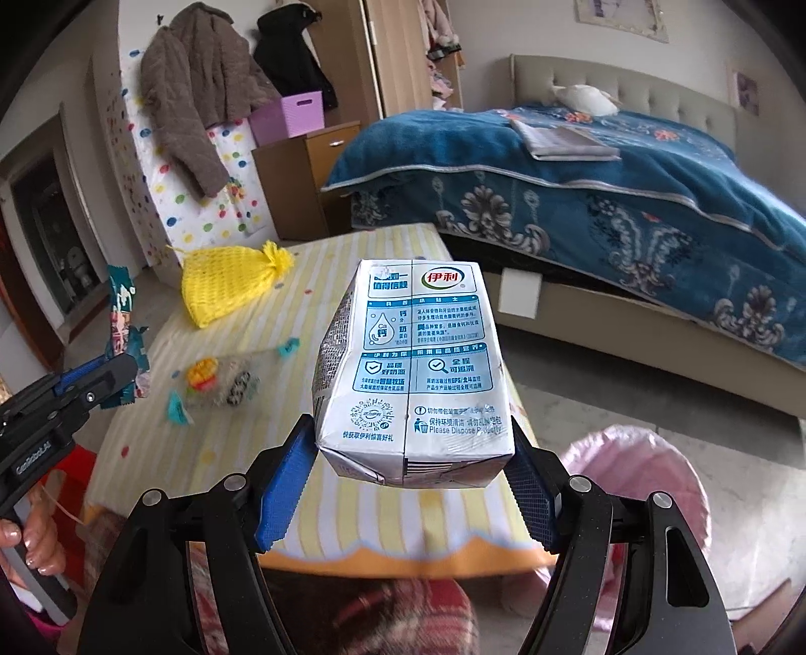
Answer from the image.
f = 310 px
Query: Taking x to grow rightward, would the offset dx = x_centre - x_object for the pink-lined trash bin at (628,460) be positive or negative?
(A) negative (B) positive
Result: A
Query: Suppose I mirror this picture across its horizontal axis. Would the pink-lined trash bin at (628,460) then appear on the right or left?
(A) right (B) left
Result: A
